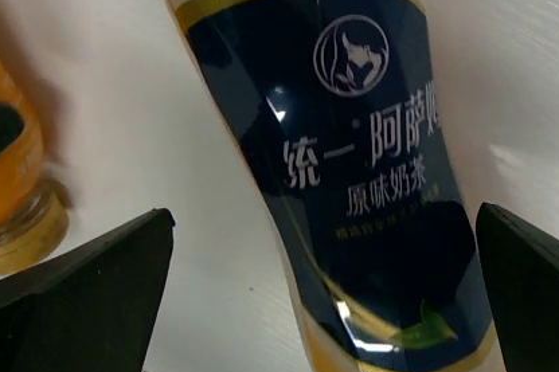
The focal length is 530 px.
1. Give the straight-line distance between the dark blue label at (317, 71) and the tool tip. (Unit: centimeters) Leave out the unit.
5.1
